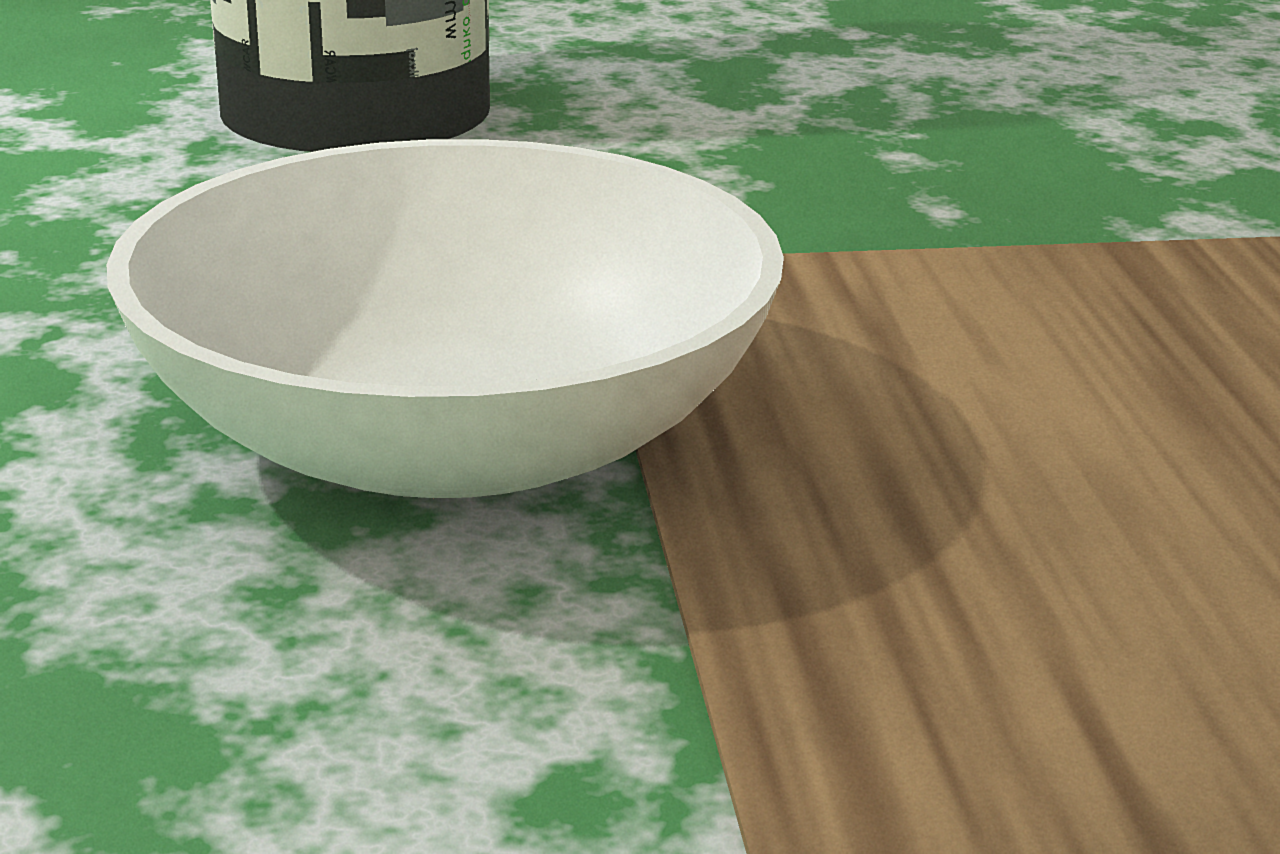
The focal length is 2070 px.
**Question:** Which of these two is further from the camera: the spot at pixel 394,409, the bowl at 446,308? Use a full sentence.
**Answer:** Of the spot at pixel 394,409 and the bowl at 446,308, the more remote from the camera is the bowl at 446,308.

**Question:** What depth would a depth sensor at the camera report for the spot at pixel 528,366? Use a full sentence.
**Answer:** The distance between the lens and the spot at pixel 528,366 is 0.322 m.

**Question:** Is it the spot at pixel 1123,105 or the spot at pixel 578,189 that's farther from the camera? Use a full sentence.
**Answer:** In terms of distance to the camera, between the spot at pixel 1123,105 and the spot at pixel 578,189 the larger belongs to the spot at pixel 1123,105.

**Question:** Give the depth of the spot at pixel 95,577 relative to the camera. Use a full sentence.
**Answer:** Looking through the camera, the spot at pixel 95,577 is about 0.274 m away.

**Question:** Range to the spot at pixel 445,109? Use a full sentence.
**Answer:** The photo places the spot at pixel 445,109 at a depth of 0.429 m.

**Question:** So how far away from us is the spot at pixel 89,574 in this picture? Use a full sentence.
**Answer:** Seen from the camera, the spot at pixel 89,574 lies at a depth of 0.275 m.

